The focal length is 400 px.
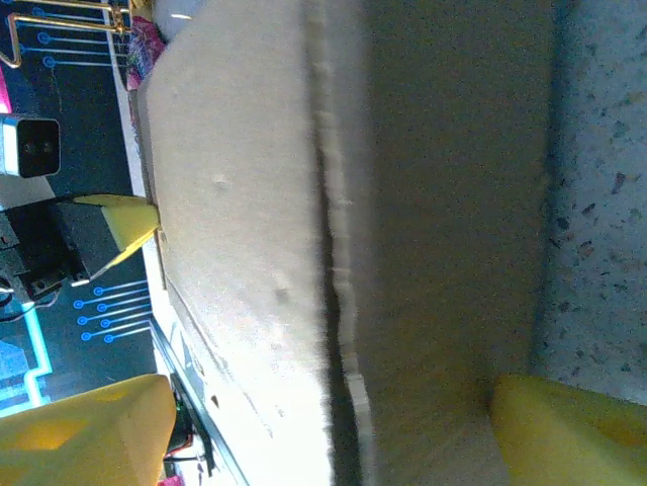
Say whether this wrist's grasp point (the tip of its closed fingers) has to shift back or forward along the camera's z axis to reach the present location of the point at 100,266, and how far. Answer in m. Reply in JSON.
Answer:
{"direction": "forward", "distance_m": 0.203}

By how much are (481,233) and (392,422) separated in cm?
4.6

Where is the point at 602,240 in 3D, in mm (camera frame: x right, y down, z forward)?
(66, -2, 94)

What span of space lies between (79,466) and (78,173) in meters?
0.815

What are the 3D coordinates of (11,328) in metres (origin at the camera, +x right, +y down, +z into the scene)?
(-0.576, 0.149, 0.719)

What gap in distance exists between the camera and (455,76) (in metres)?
0.078

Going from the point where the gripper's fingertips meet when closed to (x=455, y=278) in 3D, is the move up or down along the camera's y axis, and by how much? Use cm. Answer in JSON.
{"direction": "up", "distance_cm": 2.8}

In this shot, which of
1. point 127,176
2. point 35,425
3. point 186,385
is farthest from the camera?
point 127,176

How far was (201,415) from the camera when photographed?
57.3 centimetres

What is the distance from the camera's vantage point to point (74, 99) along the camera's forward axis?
70.5 centimetres

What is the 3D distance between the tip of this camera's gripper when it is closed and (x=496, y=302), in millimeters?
45

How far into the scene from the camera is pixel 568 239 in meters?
0.100

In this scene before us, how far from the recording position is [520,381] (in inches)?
3.24

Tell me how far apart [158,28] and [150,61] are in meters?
0.066

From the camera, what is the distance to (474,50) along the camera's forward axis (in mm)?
79

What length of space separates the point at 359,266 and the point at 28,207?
0.301 metres

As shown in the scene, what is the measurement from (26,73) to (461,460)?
33.40 inches

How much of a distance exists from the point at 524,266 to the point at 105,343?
0.904 meters

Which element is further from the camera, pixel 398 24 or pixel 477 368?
pixel 477 368

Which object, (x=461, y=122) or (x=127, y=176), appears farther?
(x=127, y=176)

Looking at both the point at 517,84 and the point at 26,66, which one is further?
the point at 26,66

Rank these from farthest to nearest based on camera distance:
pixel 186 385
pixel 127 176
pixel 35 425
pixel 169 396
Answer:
1. pixel 127 176
2. pixel 186 385
3. pixel 169 396
4. pixel 35 425

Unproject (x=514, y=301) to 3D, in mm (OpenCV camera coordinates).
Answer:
(47, 13, 98)

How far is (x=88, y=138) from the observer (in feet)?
2.400

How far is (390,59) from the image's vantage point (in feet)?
0.237

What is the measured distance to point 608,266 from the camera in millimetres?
93

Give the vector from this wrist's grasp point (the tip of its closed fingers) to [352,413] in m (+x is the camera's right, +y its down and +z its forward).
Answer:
(0.005, 0.002, -0.005)
